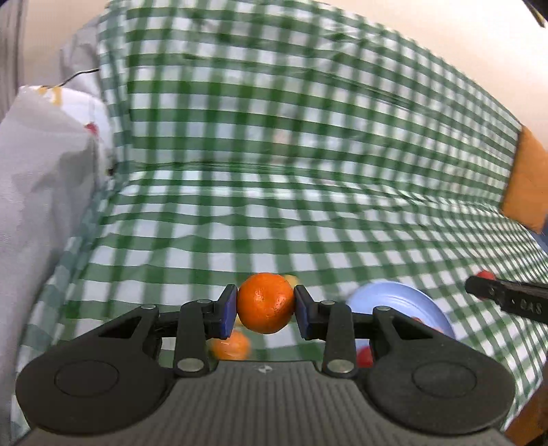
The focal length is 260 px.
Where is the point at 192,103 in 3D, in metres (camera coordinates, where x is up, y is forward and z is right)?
(0.249, 0.447, -0.148)

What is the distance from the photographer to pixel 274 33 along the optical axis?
412mm

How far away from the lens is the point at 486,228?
2.024ft

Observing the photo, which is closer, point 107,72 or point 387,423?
point 387,423

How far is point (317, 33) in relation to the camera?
0.42m

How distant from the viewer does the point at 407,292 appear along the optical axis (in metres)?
0.34

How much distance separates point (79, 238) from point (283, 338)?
0.31 metres

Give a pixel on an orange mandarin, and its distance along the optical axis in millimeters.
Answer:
(265,303), 125 millimeters

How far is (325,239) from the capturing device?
0.43 metres

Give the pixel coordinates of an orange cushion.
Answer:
(527, 185)

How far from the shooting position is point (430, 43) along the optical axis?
1.543 ft

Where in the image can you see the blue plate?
[397,302]

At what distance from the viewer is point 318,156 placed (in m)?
0.57

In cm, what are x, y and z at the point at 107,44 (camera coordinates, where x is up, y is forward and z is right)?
(35.9, 32.2, -31.2)

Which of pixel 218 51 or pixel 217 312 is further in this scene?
pixel 218 51

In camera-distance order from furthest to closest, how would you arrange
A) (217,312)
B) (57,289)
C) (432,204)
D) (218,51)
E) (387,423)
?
(432,204), (218,51), (57,289), (217,312), (387,423)

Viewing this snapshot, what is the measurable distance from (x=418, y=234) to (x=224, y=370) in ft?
1.82

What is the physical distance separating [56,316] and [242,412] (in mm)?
304

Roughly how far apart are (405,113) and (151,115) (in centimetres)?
60.3

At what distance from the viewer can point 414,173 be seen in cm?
63.3
